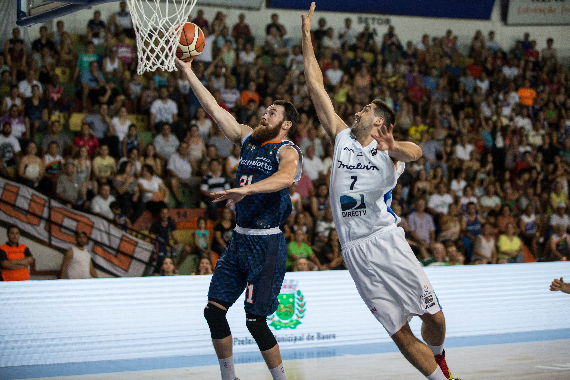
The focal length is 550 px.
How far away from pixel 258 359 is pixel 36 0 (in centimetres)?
469

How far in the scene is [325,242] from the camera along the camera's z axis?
32.6 ft

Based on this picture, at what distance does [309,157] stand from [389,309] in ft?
24.7

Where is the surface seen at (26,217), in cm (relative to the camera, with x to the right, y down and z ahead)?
(-429, 45, 920)

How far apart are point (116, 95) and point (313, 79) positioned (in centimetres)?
767

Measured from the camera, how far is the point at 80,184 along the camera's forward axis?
31.5 ft

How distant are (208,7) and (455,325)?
1086 cm

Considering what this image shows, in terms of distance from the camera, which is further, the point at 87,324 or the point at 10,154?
the point at 10,154

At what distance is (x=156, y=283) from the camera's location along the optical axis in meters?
6.88

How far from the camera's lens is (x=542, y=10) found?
58.6ft

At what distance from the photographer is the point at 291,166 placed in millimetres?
4305

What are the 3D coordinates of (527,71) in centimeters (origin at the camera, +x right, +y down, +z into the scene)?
(688, -336, 1572)

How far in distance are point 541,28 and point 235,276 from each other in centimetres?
1722

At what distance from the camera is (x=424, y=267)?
25.2ft

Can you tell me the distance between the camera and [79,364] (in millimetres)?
6336

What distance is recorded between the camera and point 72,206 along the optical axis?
9.36m

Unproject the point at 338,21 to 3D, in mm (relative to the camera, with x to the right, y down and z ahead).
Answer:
(1603, -5038, 16562)

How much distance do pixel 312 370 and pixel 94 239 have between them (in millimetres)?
4861

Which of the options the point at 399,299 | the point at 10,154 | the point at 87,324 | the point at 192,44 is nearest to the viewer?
the point at 399,299

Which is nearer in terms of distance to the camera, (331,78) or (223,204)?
(223,204)

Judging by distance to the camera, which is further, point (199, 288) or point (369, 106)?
point (199, 288)

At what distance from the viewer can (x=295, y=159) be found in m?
4.39

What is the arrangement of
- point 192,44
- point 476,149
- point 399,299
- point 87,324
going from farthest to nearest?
point 476,149, point 87,324, point 192,44, point 399,299
